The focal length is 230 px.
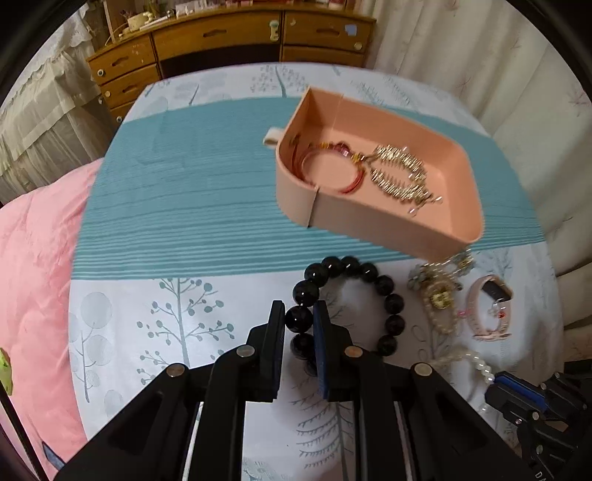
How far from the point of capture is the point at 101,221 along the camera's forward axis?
168 millimetres

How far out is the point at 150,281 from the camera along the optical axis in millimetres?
153

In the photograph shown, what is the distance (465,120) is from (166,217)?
51.4 centimetres

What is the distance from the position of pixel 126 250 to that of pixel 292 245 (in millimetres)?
146

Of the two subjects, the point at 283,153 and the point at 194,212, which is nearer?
the point at 283,153

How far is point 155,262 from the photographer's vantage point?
0.520 feet

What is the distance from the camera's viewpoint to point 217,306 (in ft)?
0.496

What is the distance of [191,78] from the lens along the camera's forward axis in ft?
0.888

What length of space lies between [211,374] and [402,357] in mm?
140

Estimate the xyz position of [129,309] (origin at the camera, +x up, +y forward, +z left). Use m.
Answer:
(-0.046, 0.142, 0.132)

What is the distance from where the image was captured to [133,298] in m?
0.146

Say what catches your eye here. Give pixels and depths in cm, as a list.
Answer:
- pink tray (389, 226): 14.8 cm

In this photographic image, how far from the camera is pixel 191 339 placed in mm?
140

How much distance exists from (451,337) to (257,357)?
0.552 feet

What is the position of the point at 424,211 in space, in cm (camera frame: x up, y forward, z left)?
(3.8, 19.2, -12.5)

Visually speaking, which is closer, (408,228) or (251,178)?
(408,228)

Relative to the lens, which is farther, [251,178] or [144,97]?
[144,97]

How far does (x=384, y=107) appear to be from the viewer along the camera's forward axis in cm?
26.2
